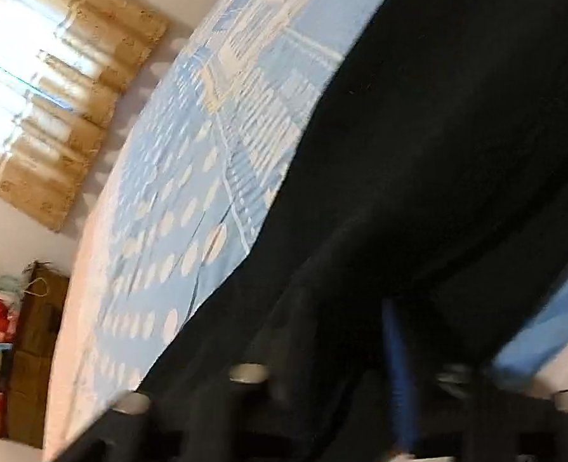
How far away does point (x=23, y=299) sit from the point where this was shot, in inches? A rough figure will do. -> 82
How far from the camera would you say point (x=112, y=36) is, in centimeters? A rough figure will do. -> 186
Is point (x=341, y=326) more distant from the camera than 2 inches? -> yes
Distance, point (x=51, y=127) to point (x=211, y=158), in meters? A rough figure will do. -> 2.19
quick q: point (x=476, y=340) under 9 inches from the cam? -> yes
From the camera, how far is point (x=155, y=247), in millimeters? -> 426
